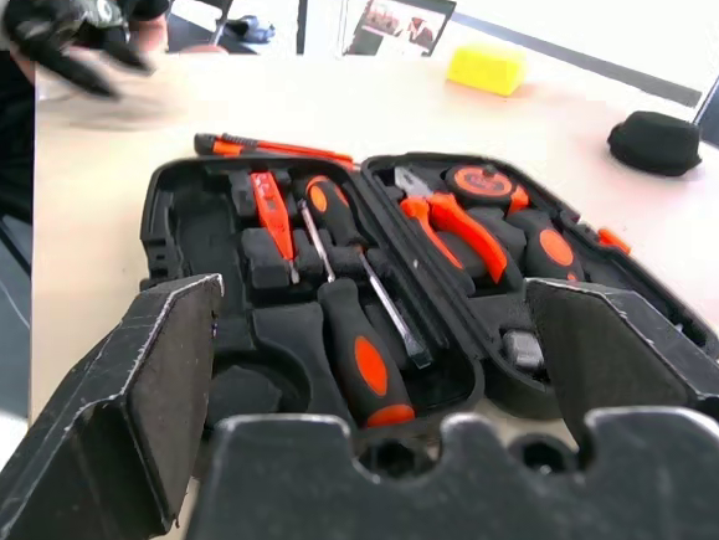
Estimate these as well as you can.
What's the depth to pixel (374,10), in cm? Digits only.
117.3

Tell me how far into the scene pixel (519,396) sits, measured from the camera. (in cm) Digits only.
22.1

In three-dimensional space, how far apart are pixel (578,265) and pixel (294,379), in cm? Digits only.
19.1

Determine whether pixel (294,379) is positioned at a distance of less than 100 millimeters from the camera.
Nope.

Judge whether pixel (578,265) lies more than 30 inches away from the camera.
Nope.

